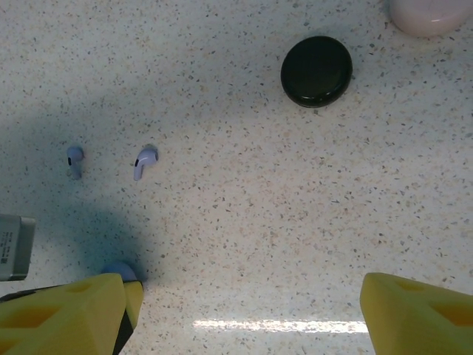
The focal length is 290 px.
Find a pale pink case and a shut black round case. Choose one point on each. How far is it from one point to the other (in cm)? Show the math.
Pale pink case: pixel (427, 15), depth ≈ 17.5 cm
Shut black round case: pixel (316, 71), depth ≈ 19.8 cm
Offset in the image plane ≈ 6.7 cm
Depth offset = 19.8 − 17.5 = 2.3 cm
Total distance = √(offset in the image plane² + depth offset²) = √(6.7² + 2.3²) = 7.1 cm
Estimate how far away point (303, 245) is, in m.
0.222
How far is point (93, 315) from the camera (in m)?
0.076
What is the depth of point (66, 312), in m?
0.067
